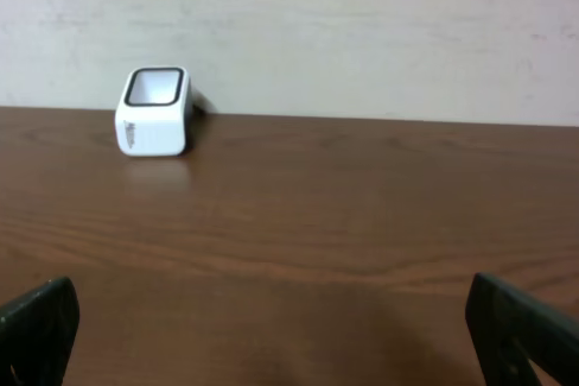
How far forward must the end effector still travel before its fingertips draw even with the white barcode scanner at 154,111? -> 39.3 cm
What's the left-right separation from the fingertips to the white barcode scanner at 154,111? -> 14.4 cm left
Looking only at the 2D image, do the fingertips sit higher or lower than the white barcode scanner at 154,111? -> lower
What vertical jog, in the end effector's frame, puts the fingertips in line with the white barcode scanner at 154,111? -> 6.0 cm down
